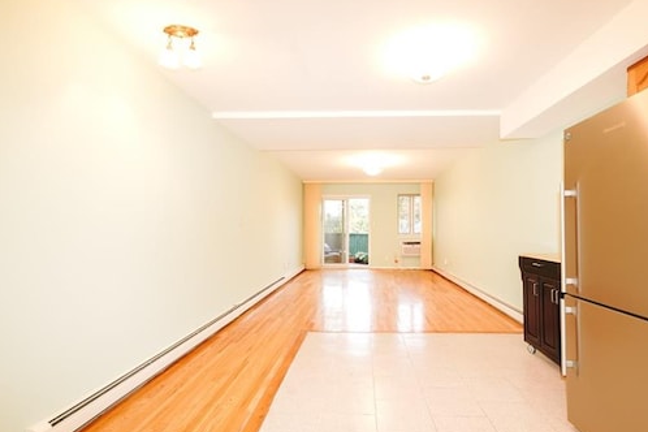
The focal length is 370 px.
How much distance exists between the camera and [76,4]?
2043 millimetres

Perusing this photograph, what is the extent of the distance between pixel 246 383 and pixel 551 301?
238cm

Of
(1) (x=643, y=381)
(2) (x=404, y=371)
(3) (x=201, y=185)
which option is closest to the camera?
(1) (x=643, y=381)

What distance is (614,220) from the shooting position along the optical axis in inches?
58.9

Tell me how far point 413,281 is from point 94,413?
239 inches

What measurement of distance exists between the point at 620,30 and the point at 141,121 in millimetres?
3020

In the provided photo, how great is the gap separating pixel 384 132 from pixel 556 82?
1.83 m

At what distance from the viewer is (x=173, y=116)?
310 centimetres

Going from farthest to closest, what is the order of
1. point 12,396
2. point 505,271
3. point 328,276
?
1. point 328,276
2. point 505,271
3. point 12,396

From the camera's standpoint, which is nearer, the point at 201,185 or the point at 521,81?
the point at 521,81

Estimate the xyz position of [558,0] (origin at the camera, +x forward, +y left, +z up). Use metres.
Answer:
(1.79, -1.22, 1.11)

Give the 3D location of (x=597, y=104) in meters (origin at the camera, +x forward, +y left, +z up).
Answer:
(2.64, -2.11, 0.85)

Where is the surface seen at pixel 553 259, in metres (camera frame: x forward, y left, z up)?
(2.73, -1.82, -0.34)

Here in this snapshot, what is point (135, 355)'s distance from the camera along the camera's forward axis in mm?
2583

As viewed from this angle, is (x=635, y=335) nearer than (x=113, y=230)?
Yes

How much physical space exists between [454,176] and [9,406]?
7046 millimetres

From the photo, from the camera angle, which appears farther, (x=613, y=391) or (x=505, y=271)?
(x=505, y=271)

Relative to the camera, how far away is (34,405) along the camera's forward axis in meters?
1.83

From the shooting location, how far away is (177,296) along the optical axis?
315 cm

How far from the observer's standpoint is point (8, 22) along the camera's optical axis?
1.71 m

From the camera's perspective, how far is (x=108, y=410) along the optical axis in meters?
2.29

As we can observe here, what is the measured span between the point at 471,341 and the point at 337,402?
175 centimetres

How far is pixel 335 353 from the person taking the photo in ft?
10.5
